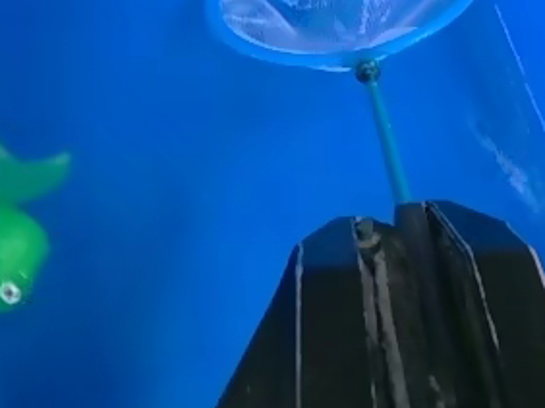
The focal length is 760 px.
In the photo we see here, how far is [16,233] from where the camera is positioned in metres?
0.168

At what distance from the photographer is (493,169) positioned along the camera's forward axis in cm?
23.2

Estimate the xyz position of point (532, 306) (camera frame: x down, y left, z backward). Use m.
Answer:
(0.009, -0.023, -0.066)

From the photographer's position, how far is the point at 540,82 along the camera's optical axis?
0.793 ft

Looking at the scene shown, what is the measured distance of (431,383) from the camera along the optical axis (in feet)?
0.212

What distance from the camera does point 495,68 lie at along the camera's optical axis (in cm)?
24.7

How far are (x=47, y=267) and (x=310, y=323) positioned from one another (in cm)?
12.1

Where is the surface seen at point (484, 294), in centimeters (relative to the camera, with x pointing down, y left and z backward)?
(0.8, -1.9, -6.6)

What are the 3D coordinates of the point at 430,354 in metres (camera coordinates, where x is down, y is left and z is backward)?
(0.014, -0.014, -0.067)

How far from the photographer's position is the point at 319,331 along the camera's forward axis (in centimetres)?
6.7

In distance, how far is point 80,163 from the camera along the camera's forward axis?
0.615 ft

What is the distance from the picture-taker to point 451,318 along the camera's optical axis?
0.225ft

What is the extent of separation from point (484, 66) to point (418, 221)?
0.177m

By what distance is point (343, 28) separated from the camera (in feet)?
0.627
